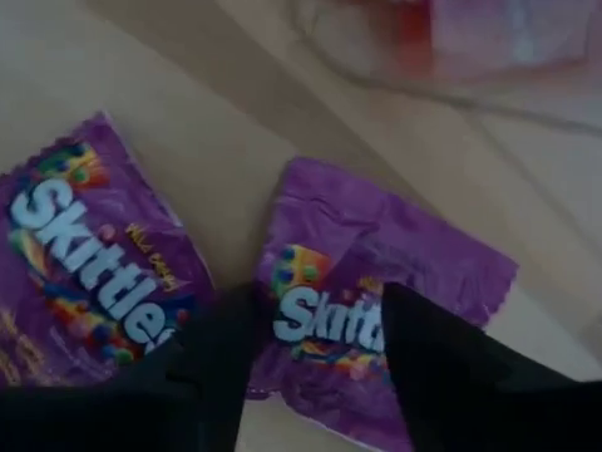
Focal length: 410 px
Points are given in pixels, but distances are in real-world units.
| the point at 40,106 to the point at 316,28 dist | 75 mm |
| the point at 63,82 to the point at 297,407 dist | 107 mm |
| the point at 45,55 to the point at 272,202 dist | 70 mm |
| camera-to-point at 63,82 distance | 100 mm |
| distance camera to the point at 45,55 | 98 mm |
| range to the point at 297,407 | 115 mm |
| sensor-to-point at 316,28 distance | 111 mm |
